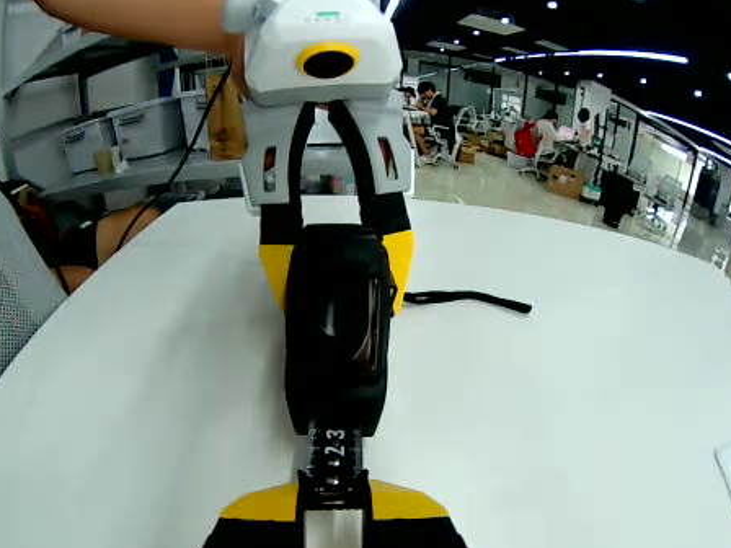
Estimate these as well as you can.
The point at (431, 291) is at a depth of 11.1 inches.
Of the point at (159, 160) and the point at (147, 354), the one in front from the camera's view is the point at (147, 354).
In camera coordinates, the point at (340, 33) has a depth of 4.8 inches.
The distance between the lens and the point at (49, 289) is 9.5 inches.
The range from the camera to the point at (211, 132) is 36.6 inches.
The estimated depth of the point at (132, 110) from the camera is 40.3 inches.
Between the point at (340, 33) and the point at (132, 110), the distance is 54.6 inches.
